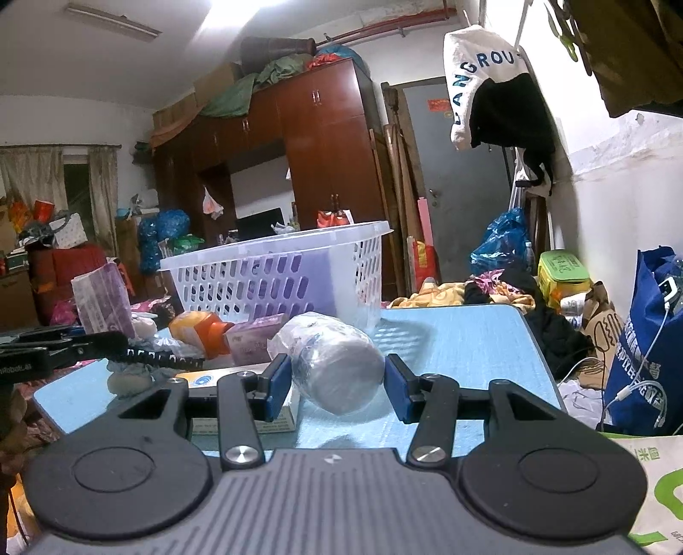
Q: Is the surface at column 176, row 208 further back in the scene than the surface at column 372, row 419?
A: Yes.
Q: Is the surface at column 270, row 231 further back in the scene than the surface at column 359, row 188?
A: Yes.
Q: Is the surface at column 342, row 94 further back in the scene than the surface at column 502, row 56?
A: Yes.
